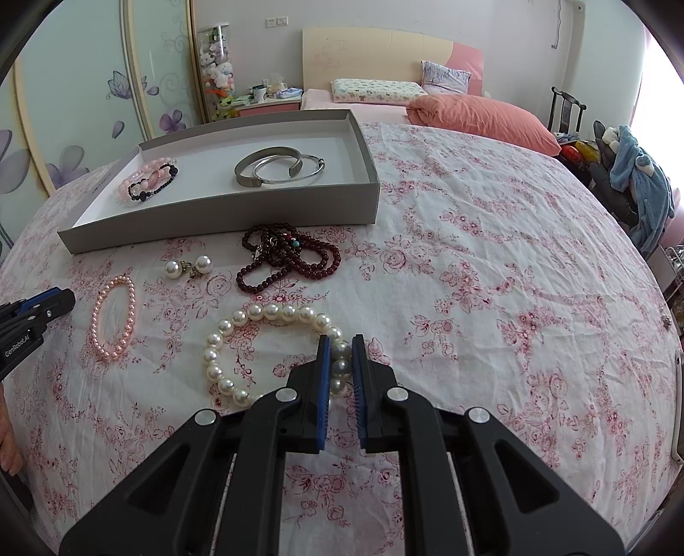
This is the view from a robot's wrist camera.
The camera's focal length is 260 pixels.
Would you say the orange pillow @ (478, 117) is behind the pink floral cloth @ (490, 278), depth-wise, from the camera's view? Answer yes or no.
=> yes
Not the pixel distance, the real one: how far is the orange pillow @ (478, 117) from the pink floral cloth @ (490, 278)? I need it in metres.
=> 1.075
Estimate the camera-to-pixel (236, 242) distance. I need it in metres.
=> 0.177
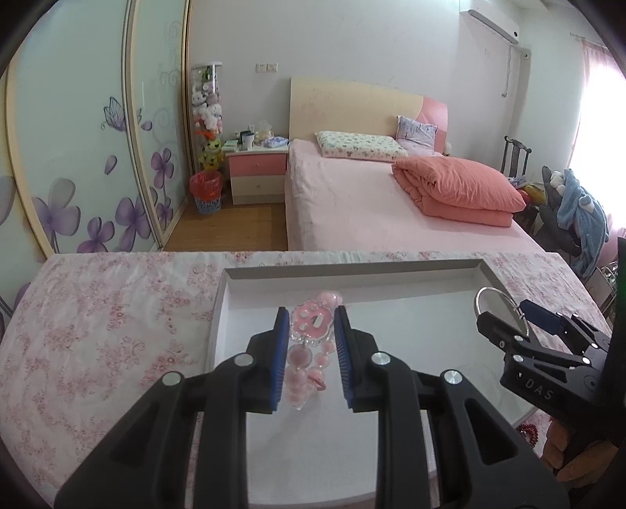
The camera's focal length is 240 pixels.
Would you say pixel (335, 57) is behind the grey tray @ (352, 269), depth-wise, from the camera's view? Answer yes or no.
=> yes
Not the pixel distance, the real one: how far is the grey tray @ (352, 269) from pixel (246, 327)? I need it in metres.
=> 0.121
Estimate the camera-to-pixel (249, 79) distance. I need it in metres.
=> 1.513
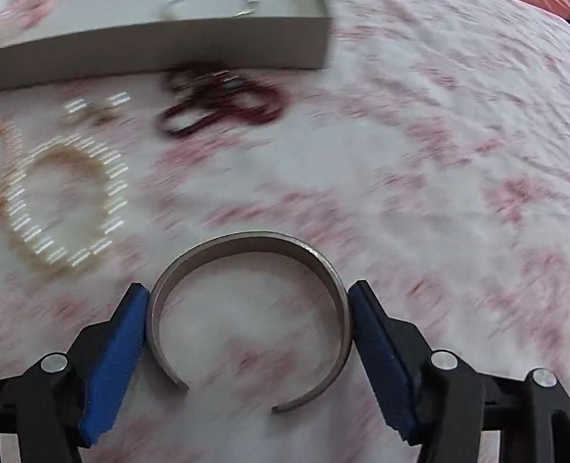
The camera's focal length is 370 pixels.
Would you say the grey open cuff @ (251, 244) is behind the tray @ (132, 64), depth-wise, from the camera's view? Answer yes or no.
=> no
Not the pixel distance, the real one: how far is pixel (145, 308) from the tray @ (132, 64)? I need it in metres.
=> 0.147
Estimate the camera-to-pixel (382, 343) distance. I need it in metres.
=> 0.091
